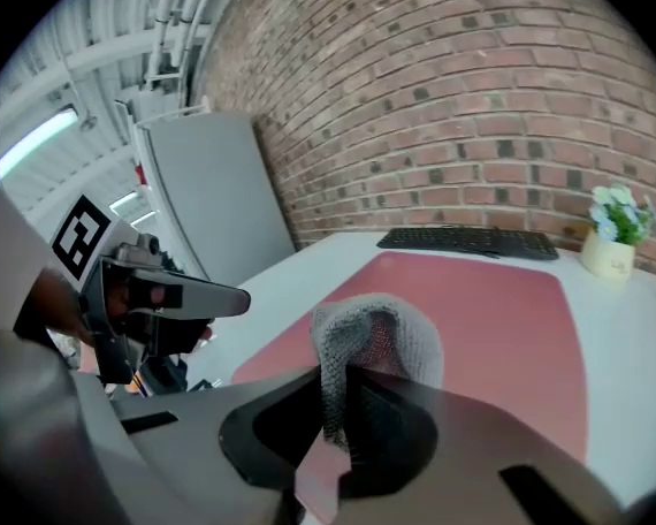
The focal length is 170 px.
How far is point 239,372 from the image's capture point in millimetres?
214

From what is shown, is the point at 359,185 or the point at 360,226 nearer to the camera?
the point at 359,185

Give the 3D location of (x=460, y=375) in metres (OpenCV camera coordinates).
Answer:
(0.136, 0.114, 0.127)

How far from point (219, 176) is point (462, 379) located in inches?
39.01

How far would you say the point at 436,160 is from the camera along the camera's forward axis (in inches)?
15.67

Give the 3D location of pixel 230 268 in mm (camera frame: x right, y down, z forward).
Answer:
(-465, 24, 773)

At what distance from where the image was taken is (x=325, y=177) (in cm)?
70.5

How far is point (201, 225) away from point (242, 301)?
71.8cm

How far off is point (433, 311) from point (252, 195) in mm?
894

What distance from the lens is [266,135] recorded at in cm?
81.3

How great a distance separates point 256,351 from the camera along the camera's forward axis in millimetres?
247

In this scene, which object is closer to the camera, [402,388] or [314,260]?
[402,388]

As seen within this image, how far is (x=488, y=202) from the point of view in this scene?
346 mm

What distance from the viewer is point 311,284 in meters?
0.40

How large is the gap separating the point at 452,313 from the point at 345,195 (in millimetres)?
591

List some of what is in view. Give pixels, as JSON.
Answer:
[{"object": "grey cloth", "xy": [378, 328]}]

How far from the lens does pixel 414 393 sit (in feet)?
0.19

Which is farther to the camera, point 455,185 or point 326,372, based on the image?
point 455,185
